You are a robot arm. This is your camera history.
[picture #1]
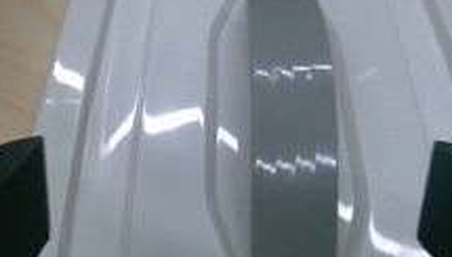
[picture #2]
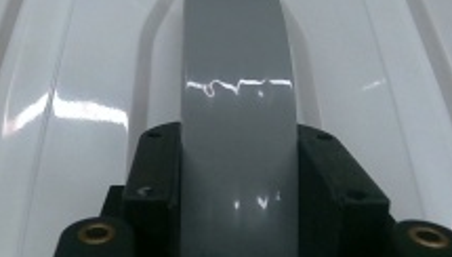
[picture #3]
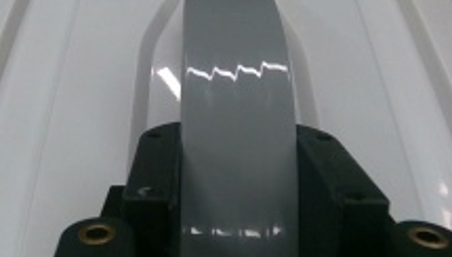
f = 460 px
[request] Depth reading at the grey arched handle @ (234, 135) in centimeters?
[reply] about 8.5 cm
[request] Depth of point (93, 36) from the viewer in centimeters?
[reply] about 14.4 cm
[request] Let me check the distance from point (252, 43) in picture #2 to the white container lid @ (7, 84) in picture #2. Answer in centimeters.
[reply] about 9.3 cm
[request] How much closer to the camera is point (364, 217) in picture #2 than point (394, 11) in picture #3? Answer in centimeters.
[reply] 10.4 cm
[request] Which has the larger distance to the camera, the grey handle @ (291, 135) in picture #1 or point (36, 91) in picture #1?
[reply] point (36, 91) in picture #1
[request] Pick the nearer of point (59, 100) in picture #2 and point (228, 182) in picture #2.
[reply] point (228, 182) in picture #2
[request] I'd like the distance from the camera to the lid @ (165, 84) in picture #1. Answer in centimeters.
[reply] about 17.7 cm
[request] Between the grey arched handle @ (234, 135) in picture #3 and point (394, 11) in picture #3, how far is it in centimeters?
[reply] about 11.5 cm
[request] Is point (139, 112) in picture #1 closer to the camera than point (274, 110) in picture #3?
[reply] no
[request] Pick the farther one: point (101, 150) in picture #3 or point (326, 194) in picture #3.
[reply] point (101, 150) in picture #3
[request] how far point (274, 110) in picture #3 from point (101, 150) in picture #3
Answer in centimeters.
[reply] about 4.6 cm
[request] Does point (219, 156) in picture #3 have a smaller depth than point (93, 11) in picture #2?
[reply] yes
